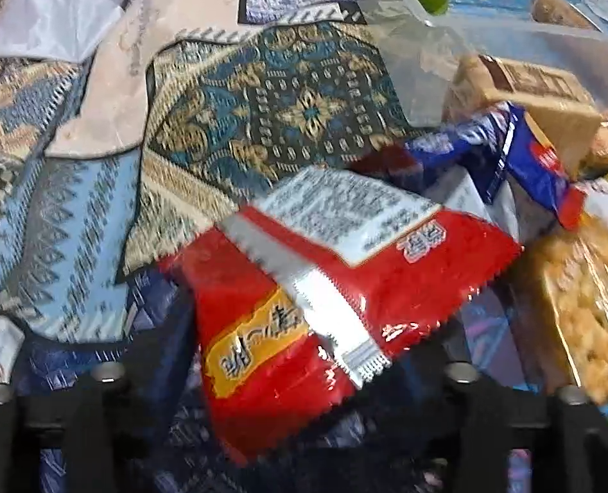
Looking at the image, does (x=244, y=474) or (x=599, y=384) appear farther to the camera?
(x=244, y=474)

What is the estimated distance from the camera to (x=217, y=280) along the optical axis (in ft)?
0.334

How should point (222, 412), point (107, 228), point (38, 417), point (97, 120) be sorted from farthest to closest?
point (97, 120), point (107, 228), point (222, 412), point (38, 417)

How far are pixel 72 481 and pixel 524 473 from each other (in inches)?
5.98

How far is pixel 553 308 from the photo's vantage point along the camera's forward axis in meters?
0.125

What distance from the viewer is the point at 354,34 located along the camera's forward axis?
0.255 metres

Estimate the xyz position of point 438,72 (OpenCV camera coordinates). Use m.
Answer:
(0.068, -0.084, 0.174)

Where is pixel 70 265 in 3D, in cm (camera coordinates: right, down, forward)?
(-14.2, 1.6, 21.2)

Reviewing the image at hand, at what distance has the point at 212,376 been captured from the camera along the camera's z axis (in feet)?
0.302

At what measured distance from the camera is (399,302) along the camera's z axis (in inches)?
3.42

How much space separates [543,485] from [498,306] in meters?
0.105

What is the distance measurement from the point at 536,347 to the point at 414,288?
87mm

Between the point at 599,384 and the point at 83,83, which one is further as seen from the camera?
the point at 83,83

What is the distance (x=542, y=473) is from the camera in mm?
62

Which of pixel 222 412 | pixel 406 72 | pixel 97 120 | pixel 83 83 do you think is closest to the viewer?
pixel 222 412

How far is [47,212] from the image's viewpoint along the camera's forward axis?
0.734ft

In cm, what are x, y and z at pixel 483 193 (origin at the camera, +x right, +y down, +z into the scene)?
(6.2, -1.7, 12.5)

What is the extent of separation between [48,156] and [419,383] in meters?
0.292

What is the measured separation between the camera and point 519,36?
152 mm

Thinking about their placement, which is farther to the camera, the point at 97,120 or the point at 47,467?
the point at 97,120

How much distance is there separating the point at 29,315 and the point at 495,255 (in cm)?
22.6

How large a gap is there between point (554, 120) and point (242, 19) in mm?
255

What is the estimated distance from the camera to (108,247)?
0.216 metres
